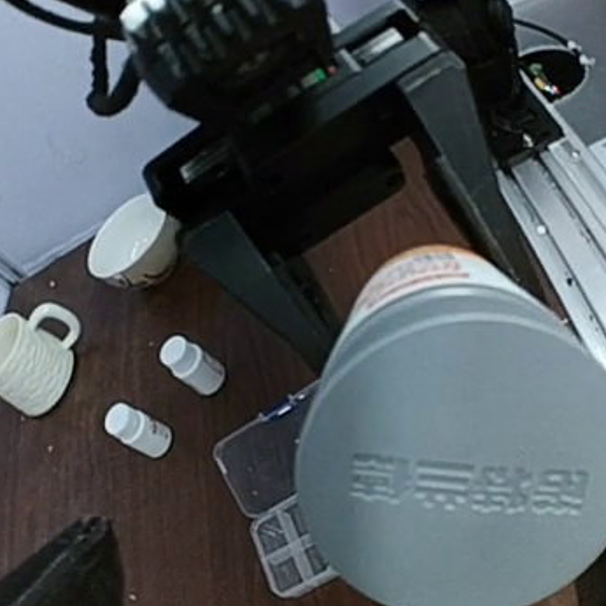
[request] If I wanted my jaws lined up with the small white bottle at pixel (128, 424), how far would I slide sideways?
A: 191 mm right
B: 191 mm left
[reply] B
[request] How far forward until the jaws are level with the small white bottle at pixel (128, 424)?
A: 304 mm
B: 169 mm
[reply] A
